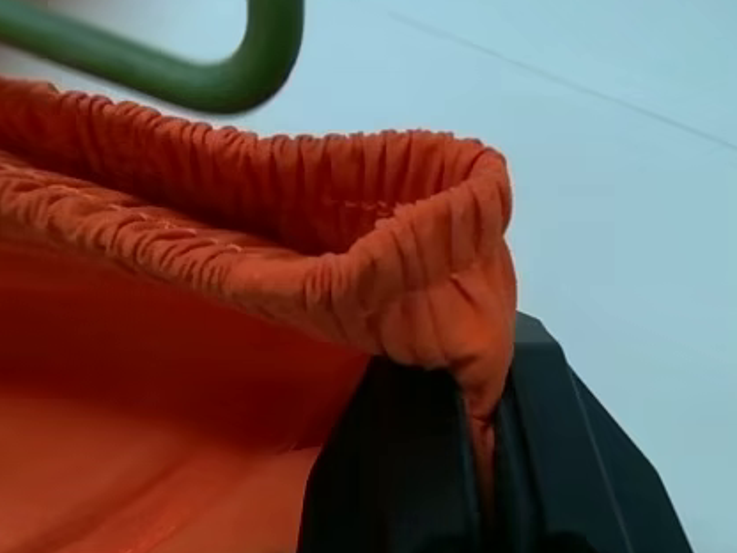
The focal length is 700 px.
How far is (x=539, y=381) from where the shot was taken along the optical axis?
0.221 feet

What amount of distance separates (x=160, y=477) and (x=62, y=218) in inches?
2.69

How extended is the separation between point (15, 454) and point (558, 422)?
118 mm

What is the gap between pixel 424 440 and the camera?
0.063 meters

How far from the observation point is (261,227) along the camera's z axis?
0.085 meters

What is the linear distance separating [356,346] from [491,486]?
1.8 centimetres

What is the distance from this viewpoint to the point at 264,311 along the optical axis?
0.223 feet

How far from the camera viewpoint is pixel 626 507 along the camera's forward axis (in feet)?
0.203

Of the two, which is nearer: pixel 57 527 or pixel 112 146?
pixel 112 146

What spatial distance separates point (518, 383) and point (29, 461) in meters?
0.111

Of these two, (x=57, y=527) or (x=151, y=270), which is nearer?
(x=151, y=270)

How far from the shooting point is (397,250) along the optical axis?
0.063m

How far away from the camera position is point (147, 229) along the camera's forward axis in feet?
0.248

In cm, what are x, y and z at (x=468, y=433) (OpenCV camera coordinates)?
(0.9, 1.5, 6.5)

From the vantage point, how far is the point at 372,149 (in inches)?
2.99

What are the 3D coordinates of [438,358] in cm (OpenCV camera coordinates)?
(0.7, 0.8, 6.7)

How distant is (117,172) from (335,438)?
48 mm

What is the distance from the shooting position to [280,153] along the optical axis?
7.9cm

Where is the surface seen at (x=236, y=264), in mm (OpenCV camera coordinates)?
(-13, -1, 68)
